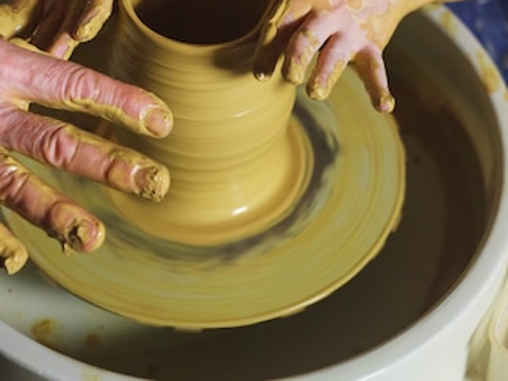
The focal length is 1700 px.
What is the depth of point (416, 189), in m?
1.10
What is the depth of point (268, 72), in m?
0.94
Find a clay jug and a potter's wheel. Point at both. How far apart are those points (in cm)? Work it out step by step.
Clay jug: pixel (208, 88), depth ≈ 95.1 cm
Potter's wheel: pixel (257, 261), depth ≈ 101.4 cm
Offset across the image ≈ 10.8 cm
Depth offset = 101.4 − 95.1 = 6.3 cm
Straight-line distance = √(offset across the image² + depth offset²) = √(10.8² + 6.3²) = 12.5 cm
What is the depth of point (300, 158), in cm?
106.9
